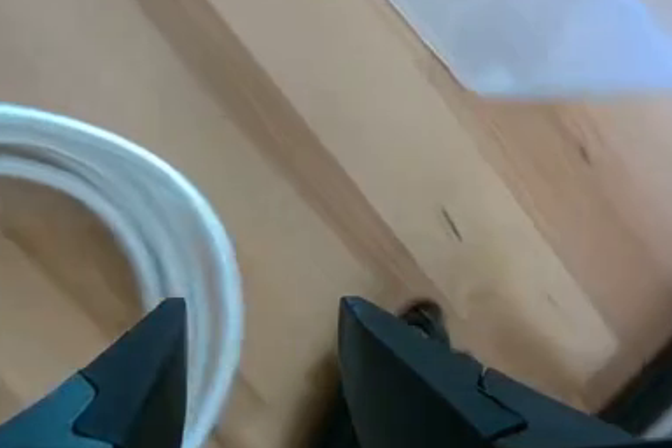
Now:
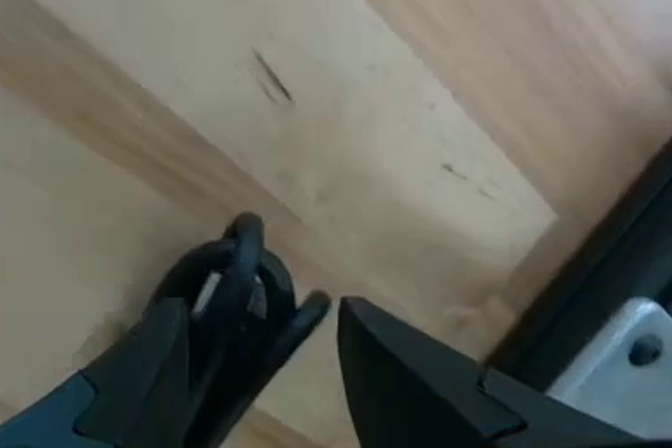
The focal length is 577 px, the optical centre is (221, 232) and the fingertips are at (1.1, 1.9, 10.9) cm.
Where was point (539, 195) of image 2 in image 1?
[609, 329]
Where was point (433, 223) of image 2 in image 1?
[537, 332]
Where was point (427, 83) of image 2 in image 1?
[540, 243]
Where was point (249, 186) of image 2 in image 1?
[429, 284]
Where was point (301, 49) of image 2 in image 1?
[468, 210]
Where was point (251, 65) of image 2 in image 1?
[438, 213]
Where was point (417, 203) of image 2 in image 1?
[529, 317]
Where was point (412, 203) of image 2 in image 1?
[526, 316]
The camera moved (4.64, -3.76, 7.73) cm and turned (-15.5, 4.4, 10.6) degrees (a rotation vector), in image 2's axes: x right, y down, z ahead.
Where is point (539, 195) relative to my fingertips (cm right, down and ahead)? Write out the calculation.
In image 1: (609, 329)
Lens distortion: small
Without the rotation = (609, 329) rotated by (15.5, -4.4, -10.6) degrees = (547, 105)
Shift in y = 105 - 195 = -90 px
Pixels from centre = 105 - 232 = -127 px
Depth = (focal length × move down - pixels from centre × move ahead) / shift = (577 × (-3.76) - (-127) × 7.73) / (-90) = (-2169.52 - (-981.71)) / (-90) = -1187.81 / (-90) = 13.2 cm
Right of the camera = (x - centre x) × depth / focal length = (539 - 221) × 13.2 / 577 = 7.3 cm
Down from the camera = (y - centre y) × depth / focal length = (195 - 232) × 13.2 / 577 = -0.8 cm
Offset = (right, down, depth) - fingertips = (7.3, -0.8, 13.2) - (1.1, 1.9, 10.9) = (6.2, -2.7, 2.3) cm
Between the fingers? no
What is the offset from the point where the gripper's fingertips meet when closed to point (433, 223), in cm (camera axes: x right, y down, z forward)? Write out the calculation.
In image 1: (537, 332)
Lens distortion: small
Without the rotation = (537, 332) rotated by (15.5, -4.4, -10.6) degrees = (481, 121)
Shift in y = 121 - 223 = -102 px
Pixels from centre = 121 - 232 = -111 px
Depth = (focal length × move down - pixels from centre × move ahead) / shift = (577 × (-3.76) - (-111) × 7.73) / (-102) = (-2169.52 - (-858.03)) / (-102) = -1311.49 / (-102) = 12.9 cm
Right of the camera = (x - centre x) × depth / focal length = (433 - 221) × 12.9 / 577 = 4.7 cm
Down from the camera = (y - centre y) × depth / focal length = (223 - 232) × 12.9 / 577 = -0.2 cm
Offset = (right, down, depth) - fingertips = (4.7, -0.2, 12.9) - (1.1, 1.9, 10.9) = (3.6, -2.1, 2.0) cm
Between the fingers? no
